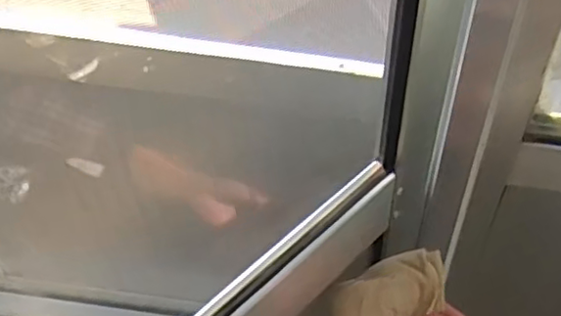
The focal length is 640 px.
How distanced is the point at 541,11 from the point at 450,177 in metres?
0.20

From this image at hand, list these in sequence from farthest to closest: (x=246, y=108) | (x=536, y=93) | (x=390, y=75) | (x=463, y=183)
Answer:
(x=246, y=108), (x=463, y=183), (x=536, y=93), (x=390, y=75)

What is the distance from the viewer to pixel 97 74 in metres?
1.27

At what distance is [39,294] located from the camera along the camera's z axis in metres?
1.19

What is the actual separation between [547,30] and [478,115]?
0.319ft

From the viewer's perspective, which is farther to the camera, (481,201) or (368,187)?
(481,201)

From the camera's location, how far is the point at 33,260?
3.705 feet

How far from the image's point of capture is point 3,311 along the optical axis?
46.45 inches

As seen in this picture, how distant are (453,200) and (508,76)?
0.546ft

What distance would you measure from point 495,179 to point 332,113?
23.62 inches

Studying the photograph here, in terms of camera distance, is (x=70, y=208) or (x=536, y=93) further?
(x=70, y=208)

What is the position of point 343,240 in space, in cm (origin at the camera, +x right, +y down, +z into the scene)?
(6.0, 7.7, 59.6)

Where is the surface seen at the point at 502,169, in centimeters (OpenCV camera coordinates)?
(22.4, 1.2, 62.4)

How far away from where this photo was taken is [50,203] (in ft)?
3.23

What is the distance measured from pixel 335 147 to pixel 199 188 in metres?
0.57

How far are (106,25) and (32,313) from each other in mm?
652

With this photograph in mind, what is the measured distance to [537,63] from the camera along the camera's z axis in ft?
1.76

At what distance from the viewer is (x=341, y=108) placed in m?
1.21

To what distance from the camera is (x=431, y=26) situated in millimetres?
459

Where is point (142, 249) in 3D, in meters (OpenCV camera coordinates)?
(-0.209, 0.143, 1.024)

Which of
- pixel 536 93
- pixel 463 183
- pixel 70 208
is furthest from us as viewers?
pixel 70 208

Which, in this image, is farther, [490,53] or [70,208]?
[70,208]

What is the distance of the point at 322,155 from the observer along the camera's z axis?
1222 mm
